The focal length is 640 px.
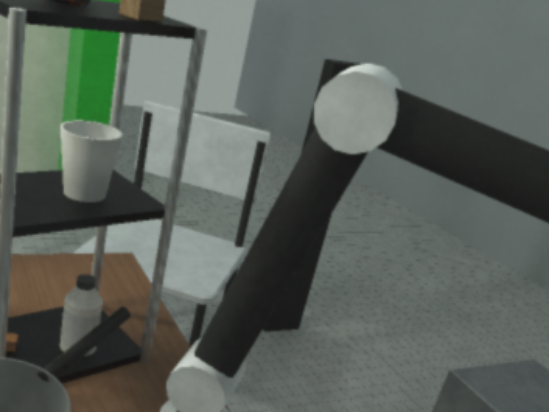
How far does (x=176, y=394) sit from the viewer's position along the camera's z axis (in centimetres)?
85.3

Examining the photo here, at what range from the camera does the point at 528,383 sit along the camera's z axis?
1936mm

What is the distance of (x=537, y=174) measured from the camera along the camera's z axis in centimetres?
65.9

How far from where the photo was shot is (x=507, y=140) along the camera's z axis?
675 millimetres

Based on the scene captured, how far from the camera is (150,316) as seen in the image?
1.028 m

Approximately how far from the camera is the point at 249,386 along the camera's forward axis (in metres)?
2.170

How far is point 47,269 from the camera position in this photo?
127.2cm

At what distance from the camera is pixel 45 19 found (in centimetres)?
72.5
